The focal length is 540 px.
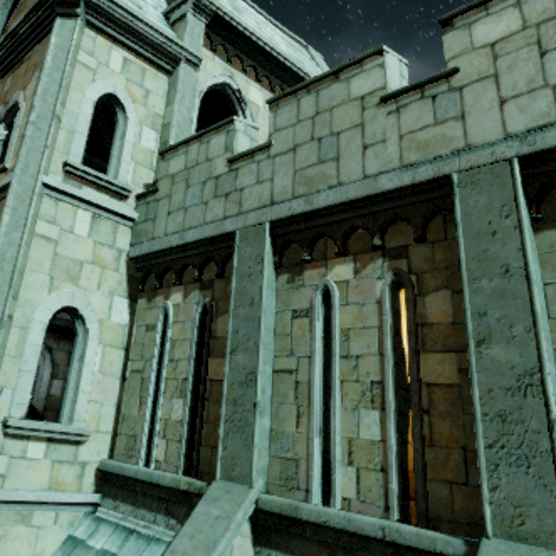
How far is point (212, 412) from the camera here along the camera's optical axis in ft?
25.9

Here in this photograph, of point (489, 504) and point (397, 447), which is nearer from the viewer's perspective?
point (489, 504)

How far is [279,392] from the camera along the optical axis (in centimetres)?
723

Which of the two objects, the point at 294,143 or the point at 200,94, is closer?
the point at 294,143

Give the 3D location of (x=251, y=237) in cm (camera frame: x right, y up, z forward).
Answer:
(-42, 61, 788)

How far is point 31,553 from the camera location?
809 centimetres

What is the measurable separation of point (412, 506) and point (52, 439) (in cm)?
541

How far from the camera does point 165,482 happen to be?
25.8 feet

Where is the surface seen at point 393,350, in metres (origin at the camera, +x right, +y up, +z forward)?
(1.19, -0.73, 6.38)

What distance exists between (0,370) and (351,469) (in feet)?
17.1

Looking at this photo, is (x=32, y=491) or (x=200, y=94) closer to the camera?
(x=32, y=491)

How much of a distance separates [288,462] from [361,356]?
5.13ft

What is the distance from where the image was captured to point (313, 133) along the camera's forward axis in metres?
7.62

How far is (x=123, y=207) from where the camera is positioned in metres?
10.0

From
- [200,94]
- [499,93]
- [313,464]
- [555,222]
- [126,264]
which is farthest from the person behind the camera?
[200,94]

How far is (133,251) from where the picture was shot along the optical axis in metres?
9.81

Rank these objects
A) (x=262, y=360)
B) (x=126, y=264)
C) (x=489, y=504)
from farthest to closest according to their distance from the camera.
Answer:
(x=126, y=264) > (x=262, y=360) > (x=489, y=504)

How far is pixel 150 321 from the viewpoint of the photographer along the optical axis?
9340 mm

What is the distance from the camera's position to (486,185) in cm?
586

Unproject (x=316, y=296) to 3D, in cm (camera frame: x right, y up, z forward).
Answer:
(44, -19, 714)

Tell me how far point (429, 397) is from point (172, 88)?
8328 millimetres

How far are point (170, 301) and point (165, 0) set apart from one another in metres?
8.90

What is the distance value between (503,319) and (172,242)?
532 centimetres
